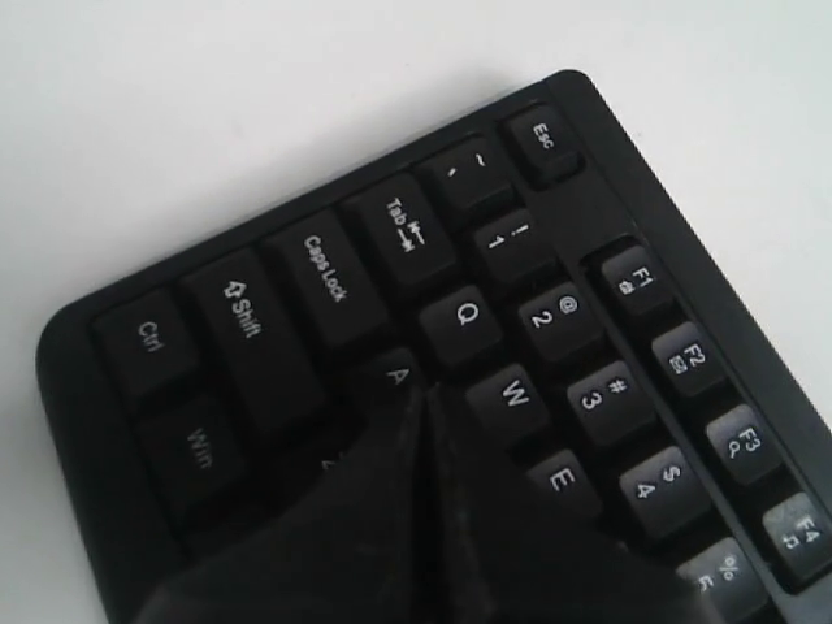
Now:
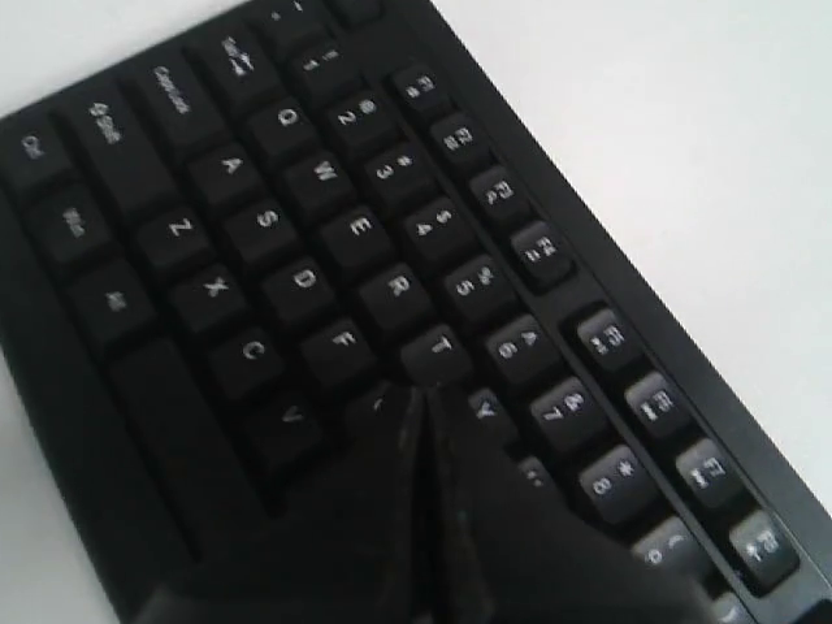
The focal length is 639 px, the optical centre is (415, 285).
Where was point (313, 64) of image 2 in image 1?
[500, 240]
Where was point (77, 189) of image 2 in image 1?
[206, 396]
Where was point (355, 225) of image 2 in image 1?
[553, 469]
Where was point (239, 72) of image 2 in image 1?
[408, 246]
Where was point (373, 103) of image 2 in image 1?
[574, 297]
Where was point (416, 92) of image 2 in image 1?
[629, 285]
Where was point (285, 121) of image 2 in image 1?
[464, 317]
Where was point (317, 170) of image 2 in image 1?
[504, 388]
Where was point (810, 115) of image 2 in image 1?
out of view
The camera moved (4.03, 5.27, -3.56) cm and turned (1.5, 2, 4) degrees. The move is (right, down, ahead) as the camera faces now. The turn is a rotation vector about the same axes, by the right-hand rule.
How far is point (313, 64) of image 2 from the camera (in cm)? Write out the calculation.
In image 1: (500, 240)
Lens distortion: small
With the camera's turn undone = (500, 240) rotated by (-1.5, -2, -4) degrees = (475, 252)
Shift in y = 252 - 64 = 188 px
Pixels from centre = 252 - 285 = -33 px
Depth = (focal length * move down - pixels from centre * move ahead) / shift = (639 * 5.27 - (-33) * (-3.56)) / 188 = (3367.53 - 117.48) / 188 = 3250.05 / 188 = 17.3 cm
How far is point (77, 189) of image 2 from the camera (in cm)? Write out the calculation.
In image 1: (206, 396)
Lens distortion: small
With the camera's turn undone = (206, 396) rotated by (-1.5, -2, -4) degrees = (189, 430)
Shift in y = 430 - 189 = 241 px
Pixels from centre = 430 - 285 = 145 px
Depth = (focal length * move down - pixels from centre * move ahead) / shift = (639 * 5.27 - 145 * (-3.56)) / 241 = (3367.53 - (-516.2)) / 241 = 3883.73 / 241 = 16.1 cm
